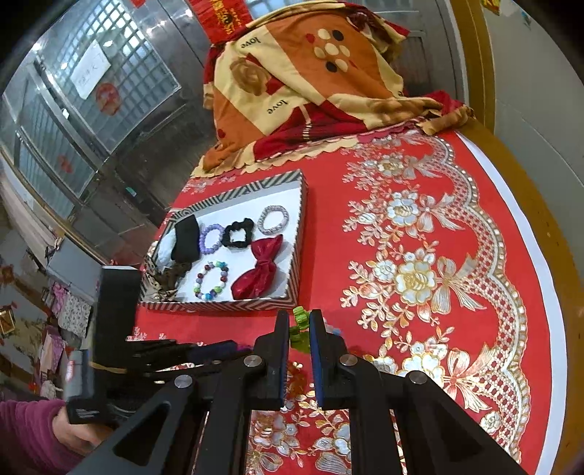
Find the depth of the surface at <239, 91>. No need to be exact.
48 cm
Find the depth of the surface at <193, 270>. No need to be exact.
38 cm
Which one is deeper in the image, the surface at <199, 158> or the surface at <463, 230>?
the surface at <199, 158>
